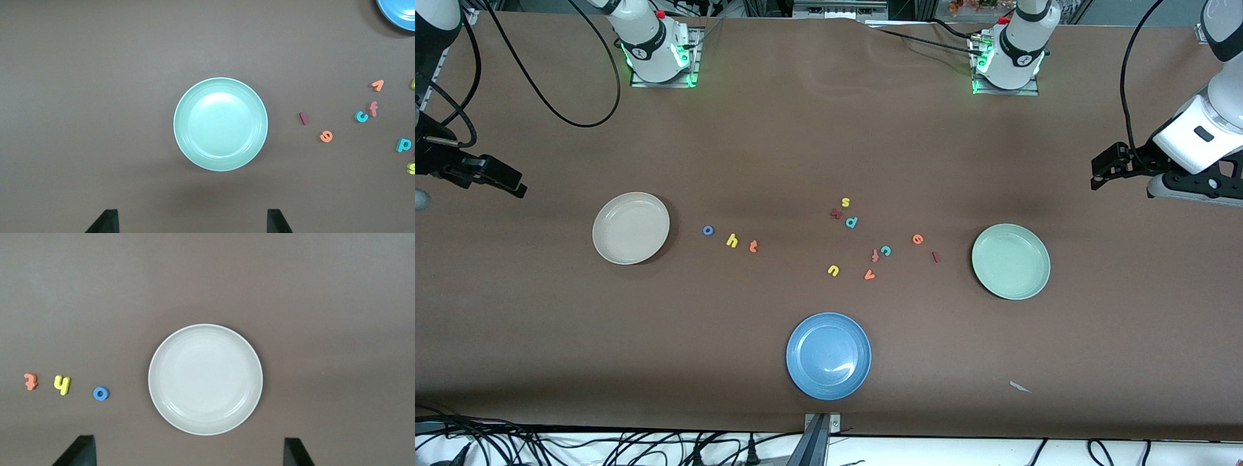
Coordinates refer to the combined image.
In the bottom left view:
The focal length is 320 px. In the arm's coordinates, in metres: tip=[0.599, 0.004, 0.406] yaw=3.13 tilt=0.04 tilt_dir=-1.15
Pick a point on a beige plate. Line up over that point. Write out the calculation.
Beige plate: at (205, 379)
Spot straight below the gripper: (209, 344)
Offset right in the image ≈ -0.008 m
Offset up in the image ≈ -0.063 m
Image right, in the arm's axes = (cos(yaw), sin(yaw)) = (cos(3.13), sin(3.13)) = (-1.000, 0.012)
Image up, in the arm's axes = (-sin(yaw), cos(yaw)) = (-0.012, -1.000)
Move = offset right × image right + offset up × image up = -0.008 × (-1.000, 0.012) + (-0.063) × (-0.012, -1.000) = (0.009, 0.063) m
New position = tip + move = (0.599, 0.004) + (0.009, 0.063) = (0.608, 0.067) m
Distance to move = √(0.009² + 0.063²) = 0.064 m
Lined up to begin with (within 0.02 m)? 0.064 ≥ 0.02, so no
